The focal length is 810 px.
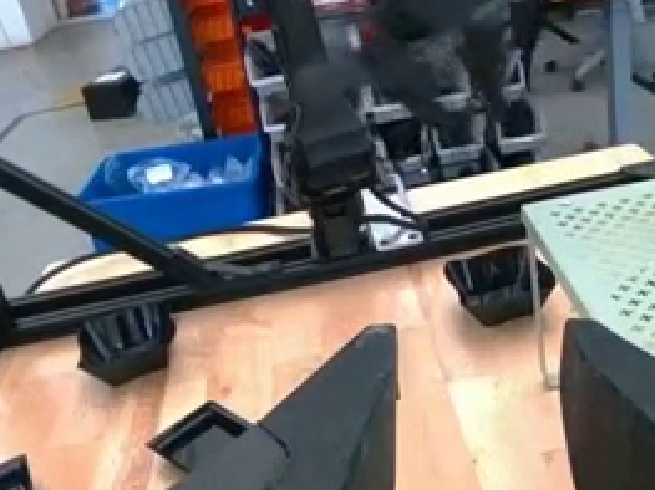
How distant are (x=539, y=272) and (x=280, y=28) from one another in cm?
32.5

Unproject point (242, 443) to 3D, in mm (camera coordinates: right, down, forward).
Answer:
(-7, 17, 72)

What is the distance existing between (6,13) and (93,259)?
15.963 ft

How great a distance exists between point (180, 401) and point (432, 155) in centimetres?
179.5

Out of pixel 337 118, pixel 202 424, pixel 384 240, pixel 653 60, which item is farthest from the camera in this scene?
pixel 653 60

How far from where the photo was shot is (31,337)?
0.832m

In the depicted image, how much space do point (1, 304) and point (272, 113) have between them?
5.537ft

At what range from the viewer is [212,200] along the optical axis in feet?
7.544

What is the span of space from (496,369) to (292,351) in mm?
187

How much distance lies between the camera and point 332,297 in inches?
31.29

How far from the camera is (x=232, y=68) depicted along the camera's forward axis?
264.5 cm

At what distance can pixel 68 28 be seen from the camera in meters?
5.813

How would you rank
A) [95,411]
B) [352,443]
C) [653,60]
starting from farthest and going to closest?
[653,60], [95,411], [352,443]

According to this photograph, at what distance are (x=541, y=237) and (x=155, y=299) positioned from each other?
445 mm

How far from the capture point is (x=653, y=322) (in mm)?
404

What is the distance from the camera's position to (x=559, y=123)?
10.320ft

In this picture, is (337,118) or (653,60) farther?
(653,60)

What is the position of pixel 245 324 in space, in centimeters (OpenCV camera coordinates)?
(-7.6, 7.5, 78.0)

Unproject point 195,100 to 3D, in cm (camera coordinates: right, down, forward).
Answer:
(-42.8, -47.7, 266.9)

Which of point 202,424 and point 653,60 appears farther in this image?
point 653,60

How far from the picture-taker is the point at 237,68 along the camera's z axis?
2645 millimetres

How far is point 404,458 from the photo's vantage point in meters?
0.572

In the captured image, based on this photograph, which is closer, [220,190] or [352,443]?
[352,443]
